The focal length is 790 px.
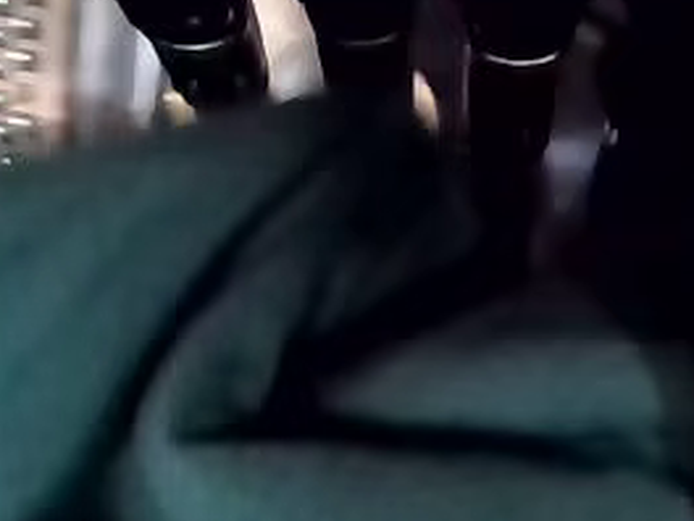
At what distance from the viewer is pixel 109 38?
47.9 cm

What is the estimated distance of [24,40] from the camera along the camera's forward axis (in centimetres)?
43.9

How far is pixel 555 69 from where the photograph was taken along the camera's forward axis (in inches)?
4.56

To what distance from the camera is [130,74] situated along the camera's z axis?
467 mm

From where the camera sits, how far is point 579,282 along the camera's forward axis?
0.232 ft
